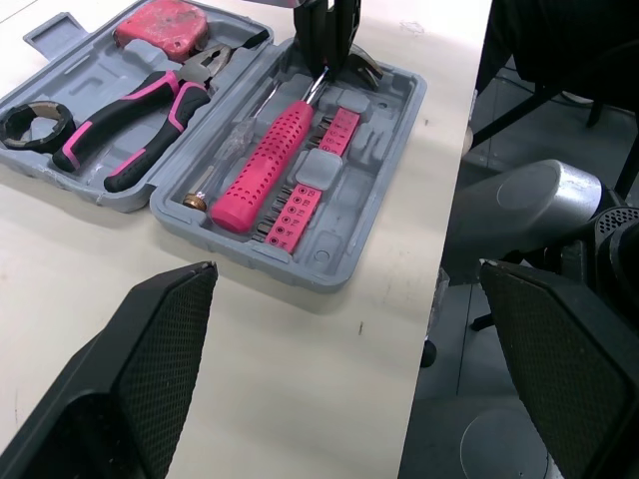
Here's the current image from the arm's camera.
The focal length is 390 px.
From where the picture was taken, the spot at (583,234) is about 28.8 centimetres away.
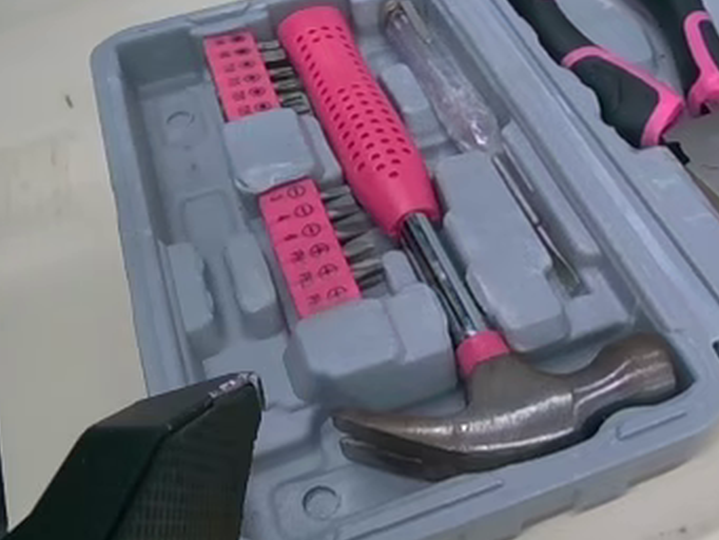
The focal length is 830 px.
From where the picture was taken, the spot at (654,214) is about 21.5 centimetres away.
